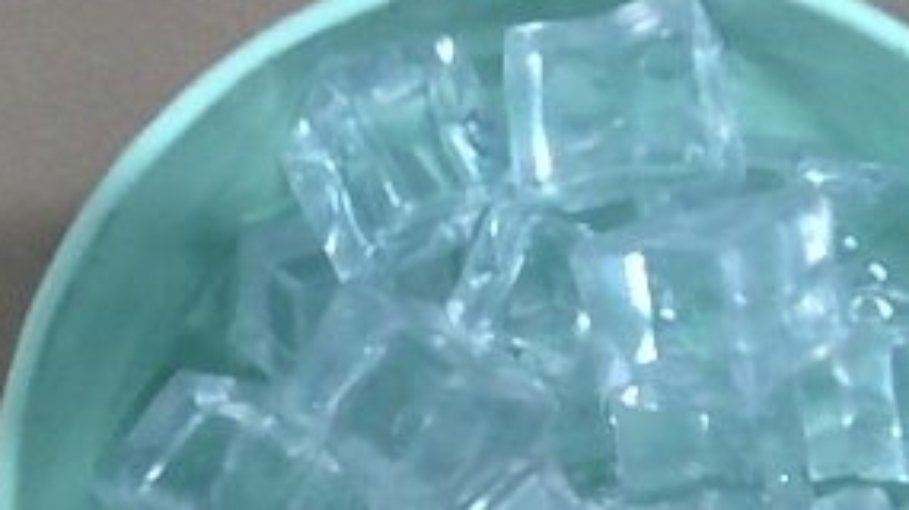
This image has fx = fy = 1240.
From the image, the width of the ice at x=617, y=97 is estimated at 2.6 cm.
